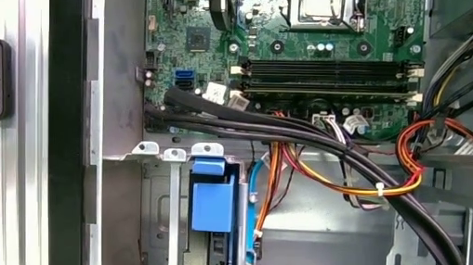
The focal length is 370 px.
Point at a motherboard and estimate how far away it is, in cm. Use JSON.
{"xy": [302, 33], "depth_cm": 32.3}
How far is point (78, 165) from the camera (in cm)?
18.9
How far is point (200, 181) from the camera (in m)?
0.200
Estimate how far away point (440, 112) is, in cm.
30.9
